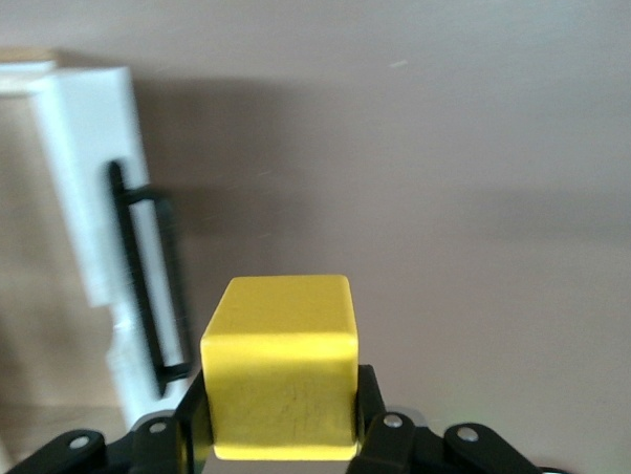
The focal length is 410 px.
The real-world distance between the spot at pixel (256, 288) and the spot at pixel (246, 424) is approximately 0.046 metres.
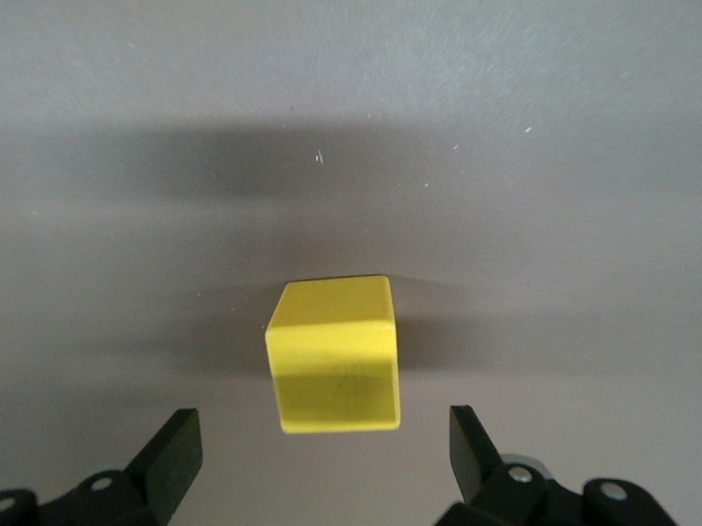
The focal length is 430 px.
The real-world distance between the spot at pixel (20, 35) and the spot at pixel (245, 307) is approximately 0.149 metres.
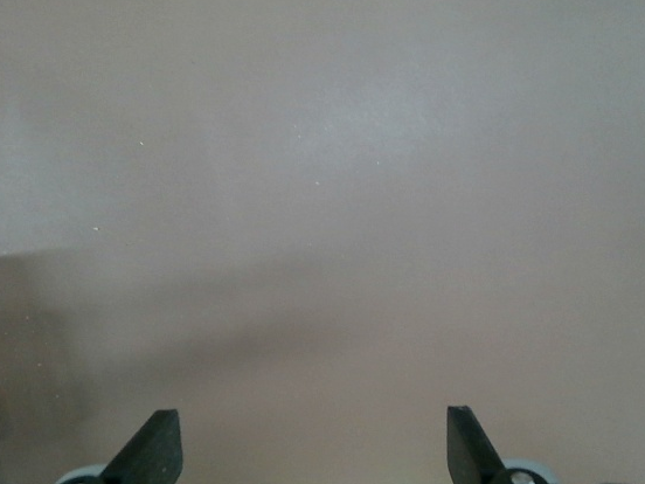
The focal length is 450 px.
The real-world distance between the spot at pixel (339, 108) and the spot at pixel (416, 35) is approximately 0.143 metres.
